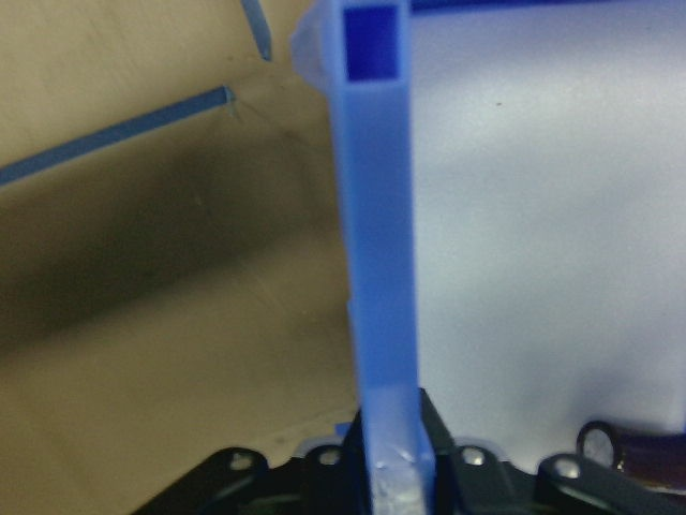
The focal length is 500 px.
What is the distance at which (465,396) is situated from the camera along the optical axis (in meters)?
0.29

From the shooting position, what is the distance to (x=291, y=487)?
102 millimetres

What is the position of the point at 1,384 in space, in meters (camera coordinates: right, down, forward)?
(-0.224, 0.082, 0.319)

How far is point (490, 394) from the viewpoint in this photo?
29.3 cm

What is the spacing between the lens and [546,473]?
0.337 feet

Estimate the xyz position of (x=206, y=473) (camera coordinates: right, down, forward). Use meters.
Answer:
(-0.030, 0.046, 0.106)

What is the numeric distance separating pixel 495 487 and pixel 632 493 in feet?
0.09

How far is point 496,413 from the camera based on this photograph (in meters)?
0.30

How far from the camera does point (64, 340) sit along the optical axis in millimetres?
314

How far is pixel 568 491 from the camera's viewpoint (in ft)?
0.32

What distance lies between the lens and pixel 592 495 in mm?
99

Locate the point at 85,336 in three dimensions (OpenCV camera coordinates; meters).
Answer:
(-0.167, 0.050, 0.315)

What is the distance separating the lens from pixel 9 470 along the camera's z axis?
33.5 cm
